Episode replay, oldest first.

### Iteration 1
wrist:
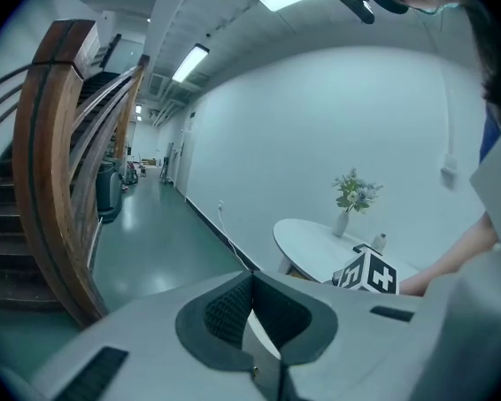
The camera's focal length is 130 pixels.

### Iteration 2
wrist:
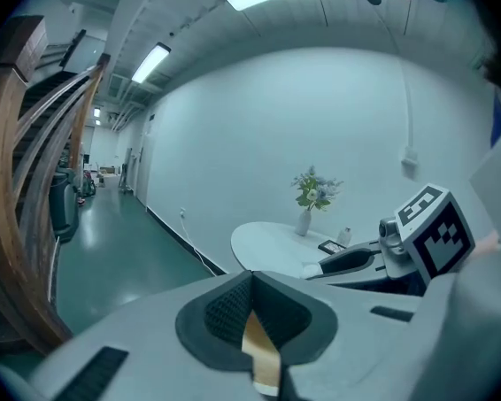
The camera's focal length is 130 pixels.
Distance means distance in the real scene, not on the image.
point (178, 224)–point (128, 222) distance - 88 centimetres
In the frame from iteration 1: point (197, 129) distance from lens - 226 centimetres
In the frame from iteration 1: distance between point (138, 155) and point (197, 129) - 258 centimetres
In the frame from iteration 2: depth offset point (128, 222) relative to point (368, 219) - 91 centimetres
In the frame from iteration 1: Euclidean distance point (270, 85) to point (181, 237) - 190 centimetres
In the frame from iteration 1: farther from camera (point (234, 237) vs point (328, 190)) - point (234, 237)
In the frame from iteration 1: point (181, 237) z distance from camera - 141 centimetres
